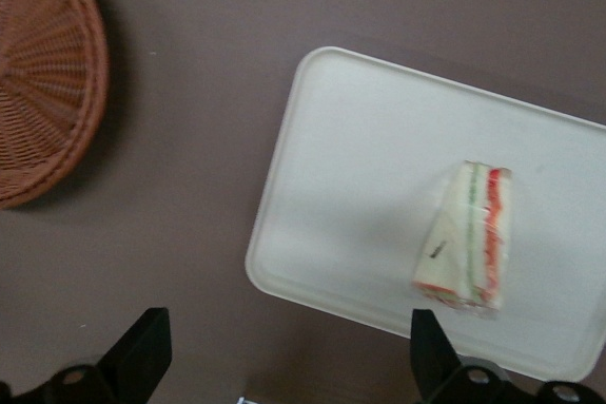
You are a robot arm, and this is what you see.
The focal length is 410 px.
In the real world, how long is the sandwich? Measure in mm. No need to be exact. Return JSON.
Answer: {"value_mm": 150}
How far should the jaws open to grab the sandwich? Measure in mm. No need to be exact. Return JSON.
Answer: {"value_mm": 75}
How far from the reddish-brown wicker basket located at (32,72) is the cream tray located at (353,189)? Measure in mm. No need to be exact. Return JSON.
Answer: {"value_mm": 357}
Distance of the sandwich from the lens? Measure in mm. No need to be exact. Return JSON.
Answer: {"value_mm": 399}
